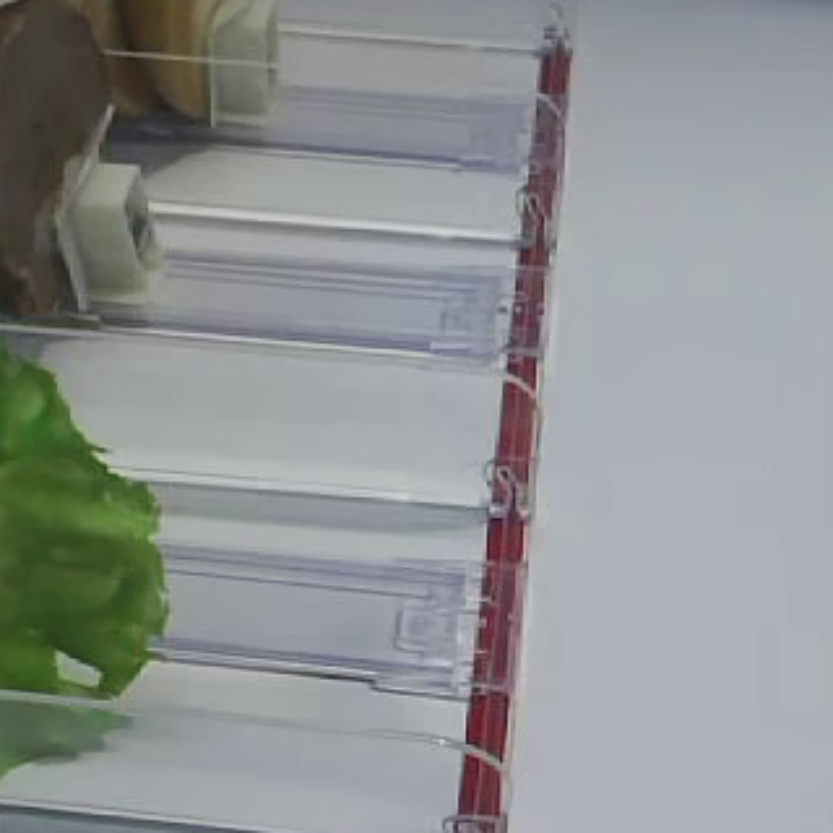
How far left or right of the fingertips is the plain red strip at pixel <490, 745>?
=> right: 1.7 cm
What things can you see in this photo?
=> Clear dividers, a red strip, a green leafy item, a brown item, tan rounded items, whitish blocks and a pale surface
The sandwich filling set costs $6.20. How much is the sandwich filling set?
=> $6.20
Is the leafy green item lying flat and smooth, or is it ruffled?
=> The leafy green item is ruffled, with wavy, uneven edges.
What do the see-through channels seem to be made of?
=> Clear plastic
